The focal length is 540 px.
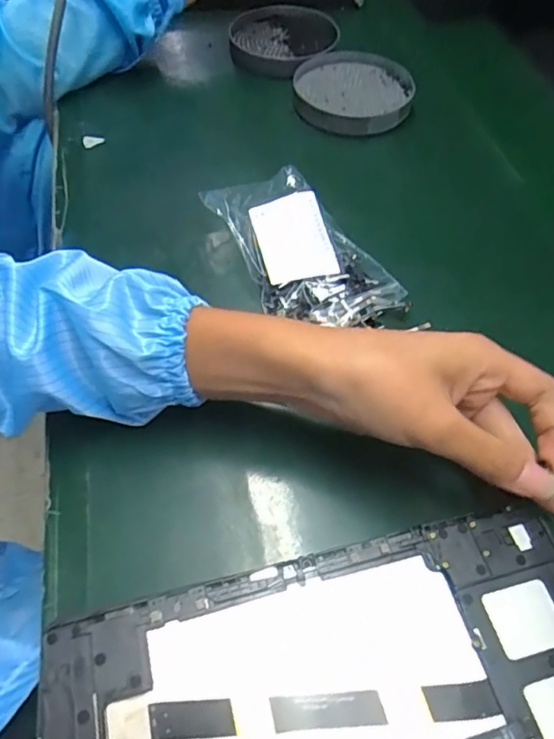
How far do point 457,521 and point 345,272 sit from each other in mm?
183

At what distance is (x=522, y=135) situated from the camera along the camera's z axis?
51.0 cm

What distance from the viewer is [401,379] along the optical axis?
0.248 metres

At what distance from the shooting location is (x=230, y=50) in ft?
1.927

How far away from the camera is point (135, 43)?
21.15 inches

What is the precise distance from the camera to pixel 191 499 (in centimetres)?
30.1

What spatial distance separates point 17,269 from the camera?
286 millimetres

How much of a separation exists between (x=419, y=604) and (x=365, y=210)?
11.82 inches

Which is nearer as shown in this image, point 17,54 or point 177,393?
point 177,393

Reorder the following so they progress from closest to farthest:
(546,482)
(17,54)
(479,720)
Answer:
(479,720), (546,482), (17,54)

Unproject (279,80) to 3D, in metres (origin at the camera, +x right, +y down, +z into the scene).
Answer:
(0.003, -0.289, 0.545)

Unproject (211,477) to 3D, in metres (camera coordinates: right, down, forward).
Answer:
(-0.037, 0.062, 0.311)

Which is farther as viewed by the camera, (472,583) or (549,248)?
(549,248)

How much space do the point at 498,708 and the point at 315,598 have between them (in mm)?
85

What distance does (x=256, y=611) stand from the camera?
246 mm

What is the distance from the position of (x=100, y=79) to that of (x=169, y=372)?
0.411 m

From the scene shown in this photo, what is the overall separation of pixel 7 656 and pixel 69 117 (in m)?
0.451

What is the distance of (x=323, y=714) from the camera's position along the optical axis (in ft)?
0.731

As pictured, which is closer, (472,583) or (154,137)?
(472,583)

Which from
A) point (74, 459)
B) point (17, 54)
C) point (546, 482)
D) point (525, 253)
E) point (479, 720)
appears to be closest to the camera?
point (479, 720)

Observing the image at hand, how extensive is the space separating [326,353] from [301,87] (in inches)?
14.96

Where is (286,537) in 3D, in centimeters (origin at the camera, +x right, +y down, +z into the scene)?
(0.5, 8.9, 29.0)

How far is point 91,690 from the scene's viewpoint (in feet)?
0.735
